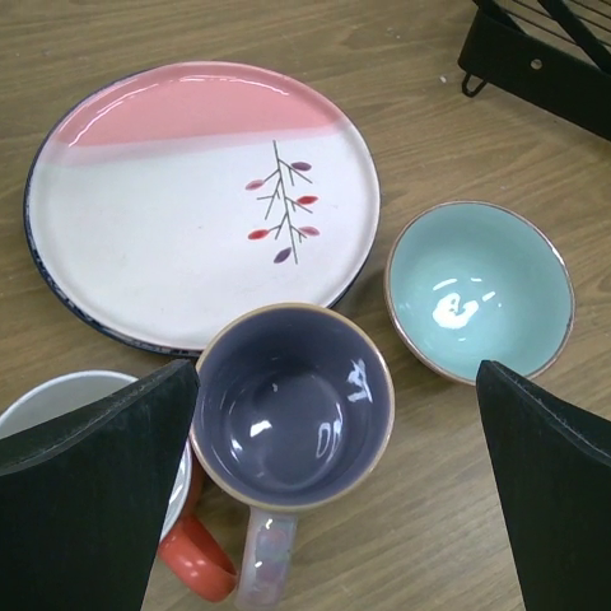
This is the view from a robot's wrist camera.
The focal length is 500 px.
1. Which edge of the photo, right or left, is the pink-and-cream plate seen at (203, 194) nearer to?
left
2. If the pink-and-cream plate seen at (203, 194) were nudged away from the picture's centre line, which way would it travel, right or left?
left
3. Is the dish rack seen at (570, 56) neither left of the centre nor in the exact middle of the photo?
yes
